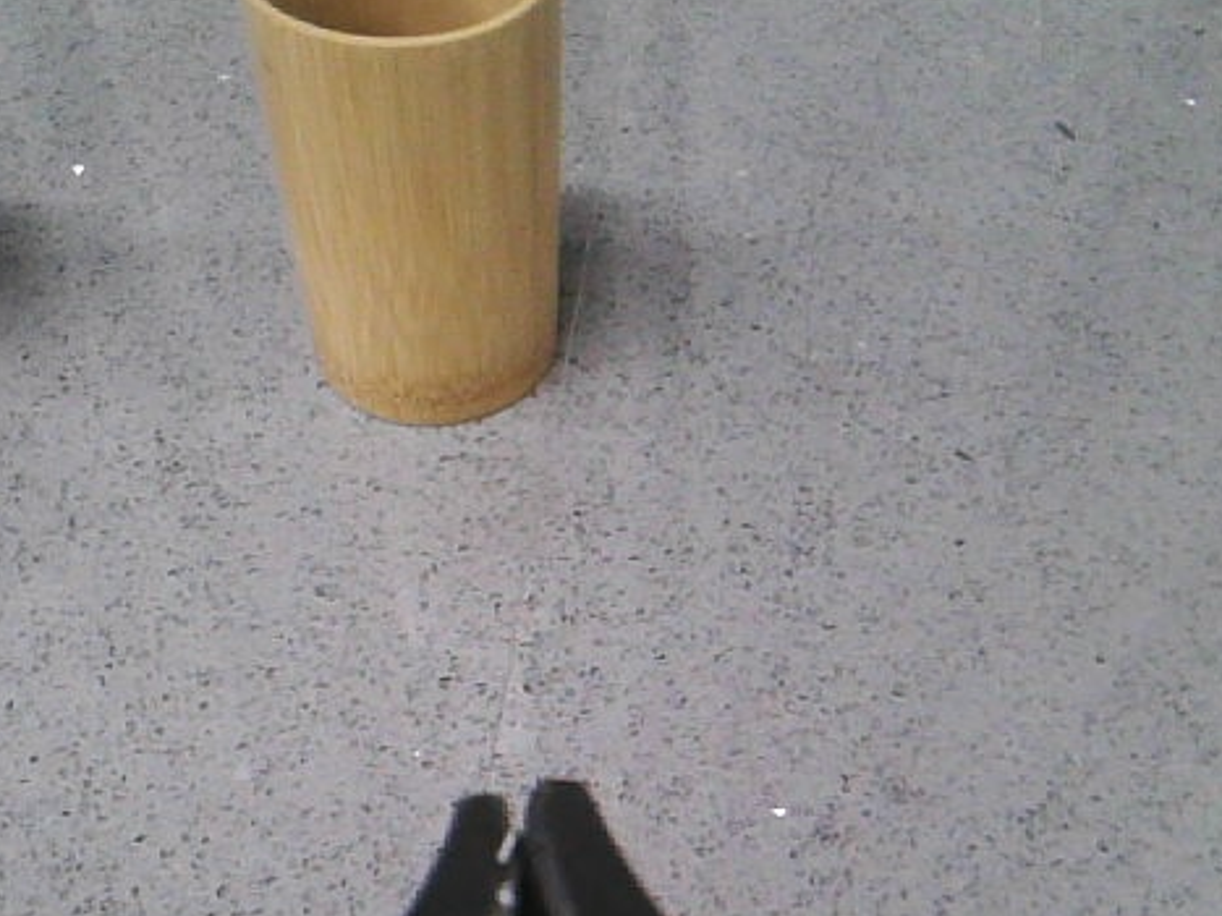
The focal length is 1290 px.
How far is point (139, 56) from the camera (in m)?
0.520
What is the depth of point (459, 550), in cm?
36.5
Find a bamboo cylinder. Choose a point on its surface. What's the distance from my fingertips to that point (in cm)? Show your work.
Where the fingertips would meet: at (548, 888), depth ≈ 11.7 cm
Bamboo cylinder: at (404, 48), depth ≈ 29.6 cm
Forward = object depth − fingertip depth = 29.6 − 11.7 = 17.9 cm
Right of the fingertips ≈ -2.8 cm
Down from the fingertips ≈ -14.3 cm
Distance = √(forward² + right² + down²) = √(17.9² + (-2.8)² + (-14.3)²) = 23.1 cm
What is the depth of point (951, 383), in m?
0.404
